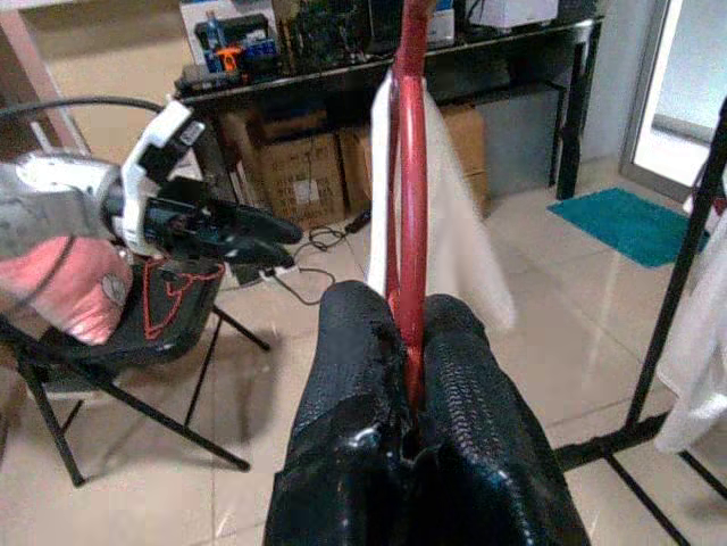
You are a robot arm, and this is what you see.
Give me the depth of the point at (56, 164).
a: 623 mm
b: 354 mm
b
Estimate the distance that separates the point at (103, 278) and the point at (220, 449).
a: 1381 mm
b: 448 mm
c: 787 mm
b
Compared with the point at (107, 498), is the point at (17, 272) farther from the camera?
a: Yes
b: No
b
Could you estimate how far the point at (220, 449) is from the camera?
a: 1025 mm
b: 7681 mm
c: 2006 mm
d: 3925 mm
a
